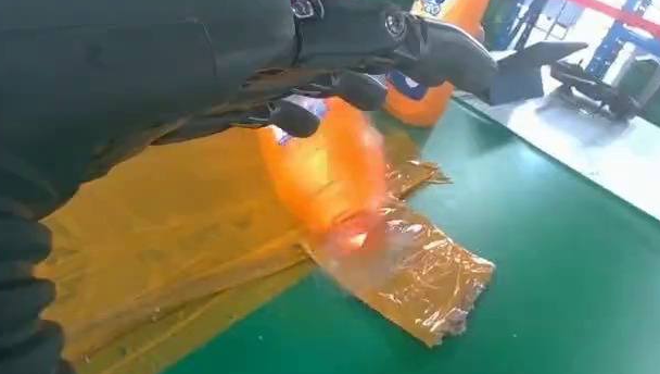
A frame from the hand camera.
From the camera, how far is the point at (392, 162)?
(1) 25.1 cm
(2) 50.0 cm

2

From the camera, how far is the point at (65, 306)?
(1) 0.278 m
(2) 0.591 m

1

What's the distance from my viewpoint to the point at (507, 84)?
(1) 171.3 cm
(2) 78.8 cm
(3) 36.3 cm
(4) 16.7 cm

2

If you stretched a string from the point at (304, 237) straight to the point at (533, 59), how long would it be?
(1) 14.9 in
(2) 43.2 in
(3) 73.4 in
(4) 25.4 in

4

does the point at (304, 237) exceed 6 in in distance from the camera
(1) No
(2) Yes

2

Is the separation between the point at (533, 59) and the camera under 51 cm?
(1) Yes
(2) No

2

